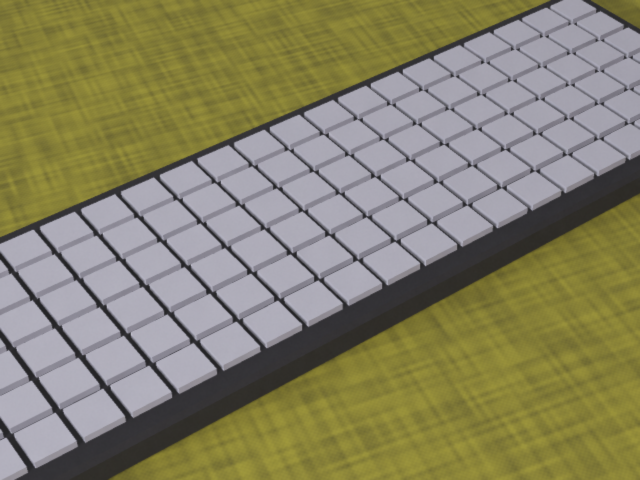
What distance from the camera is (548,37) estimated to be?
2.097ft

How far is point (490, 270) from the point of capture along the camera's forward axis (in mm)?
528

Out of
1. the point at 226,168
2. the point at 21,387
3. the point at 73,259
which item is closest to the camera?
the point at 21,387

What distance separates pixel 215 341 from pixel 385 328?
0.225 ft

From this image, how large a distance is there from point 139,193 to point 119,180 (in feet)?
0.123

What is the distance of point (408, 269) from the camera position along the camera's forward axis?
51.1cm

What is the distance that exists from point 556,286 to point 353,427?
111mm

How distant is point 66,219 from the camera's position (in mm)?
538

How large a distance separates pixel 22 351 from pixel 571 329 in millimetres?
210

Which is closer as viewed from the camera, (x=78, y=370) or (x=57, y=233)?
(x=78, y=370)

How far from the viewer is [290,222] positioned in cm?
53.3

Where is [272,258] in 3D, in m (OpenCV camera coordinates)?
(-0.019, 0.007, 0.518)

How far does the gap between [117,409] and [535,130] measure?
0.234 metres

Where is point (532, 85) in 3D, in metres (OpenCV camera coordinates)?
(0.099, -0.072, 0.603)

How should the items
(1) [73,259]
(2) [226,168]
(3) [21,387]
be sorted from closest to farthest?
(3) [21,387], (1) [73,259], (2) [226,168]

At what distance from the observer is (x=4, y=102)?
0.631m

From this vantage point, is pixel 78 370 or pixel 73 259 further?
pixel 73 259

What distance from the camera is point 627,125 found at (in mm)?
579

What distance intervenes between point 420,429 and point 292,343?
0.057 meters

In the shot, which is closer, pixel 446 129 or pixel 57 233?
pixel 57 233

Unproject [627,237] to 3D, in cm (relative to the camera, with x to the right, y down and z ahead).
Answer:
(13.0, -0.1, 54.8)

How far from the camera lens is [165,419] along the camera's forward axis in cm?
45.9

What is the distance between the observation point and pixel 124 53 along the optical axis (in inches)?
26.06
